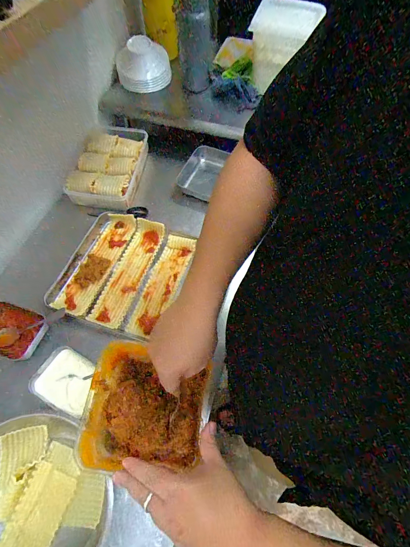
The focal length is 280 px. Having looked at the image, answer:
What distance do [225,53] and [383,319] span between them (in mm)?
992

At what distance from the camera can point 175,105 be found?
0.92 metres

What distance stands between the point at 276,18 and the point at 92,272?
0.79 metres

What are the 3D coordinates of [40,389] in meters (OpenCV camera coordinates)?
(-0.318, 0.223, 0.546)

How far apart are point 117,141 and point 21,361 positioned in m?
0.65

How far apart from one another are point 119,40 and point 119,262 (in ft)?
1.82

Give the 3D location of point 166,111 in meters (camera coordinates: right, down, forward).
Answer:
(-0.122, -0.505, 0.886)

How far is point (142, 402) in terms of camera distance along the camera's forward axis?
0.46 metres

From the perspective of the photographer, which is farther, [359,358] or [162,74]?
[162,74]

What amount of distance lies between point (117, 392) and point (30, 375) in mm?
226

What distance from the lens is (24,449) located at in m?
0.50

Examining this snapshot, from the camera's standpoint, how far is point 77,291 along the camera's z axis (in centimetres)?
67.2

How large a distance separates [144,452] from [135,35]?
963 millimetres

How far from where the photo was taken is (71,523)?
0.47 meters

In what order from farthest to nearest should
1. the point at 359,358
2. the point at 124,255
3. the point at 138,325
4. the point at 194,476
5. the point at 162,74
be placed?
1. the point at 162,74
2. the point at 124,255
3. the point at 138,325
4. the point at 359,358
5. the point at 194,476

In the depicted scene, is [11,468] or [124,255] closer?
[11,468]

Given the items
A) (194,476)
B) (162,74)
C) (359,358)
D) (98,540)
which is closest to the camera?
(194,476)

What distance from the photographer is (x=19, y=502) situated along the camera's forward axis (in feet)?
1.55

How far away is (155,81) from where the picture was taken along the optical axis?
896 millimetres

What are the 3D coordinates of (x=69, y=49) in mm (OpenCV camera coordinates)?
(-323, -531, 673)

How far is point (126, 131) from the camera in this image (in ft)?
2.83

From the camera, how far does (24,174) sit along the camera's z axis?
707 millimetres

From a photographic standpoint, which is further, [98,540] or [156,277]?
[156,277]
